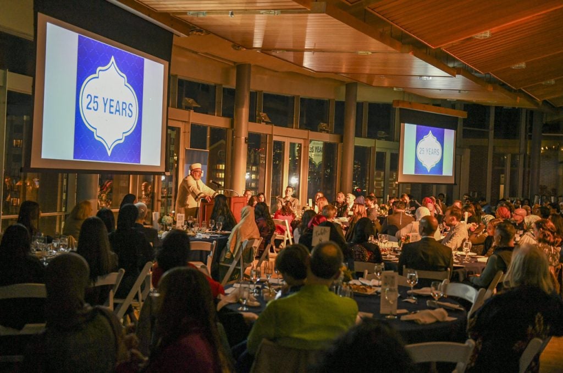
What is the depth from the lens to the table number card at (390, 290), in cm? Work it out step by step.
Edges: (390, 271), (388, 315)
Physical size parallel to the image plane ≈ 29.4 cm
Apparent size = √((390 − 388)² + (315 − 271)²) = 44 px
Focal length ≈ 600 px
Depth = focal length × physical size / apparent size = 600 × 29.4 / 44 = 400.9 cm
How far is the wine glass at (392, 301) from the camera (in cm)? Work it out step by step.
Edges: (390, 288), (389, 318)
Physical size parallel to the image plane ≈ 19.1 cm
Apparent size = √((390 − 389)² + (318 − 288)²) = 30 px
Depth = focal length × physical size / apparent size = 600 × 19.1 / 30 = 382.0 cm
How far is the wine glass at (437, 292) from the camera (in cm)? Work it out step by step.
Edges: (436, 281), (436, 306)
Physical size parallel to the image plane ≈ 17.6 cm
Apparent size = 306 − 281 = 25 px
Depth = focal length × physical size / apparent size = 600 × 17.6 / 25 = 422.4 cm
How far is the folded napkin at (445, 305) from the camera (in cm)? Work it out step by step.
Edges: (426, 303), (463, 308)
Physical size parallel to the image plane ≈ 27.2 cm
Apparent size = √((463 − 426)² + (308 − 303)²) = 37 px
Depth = focal length × physical size / apparent size = 600 × 27.2 / 37 = 441.1 cm
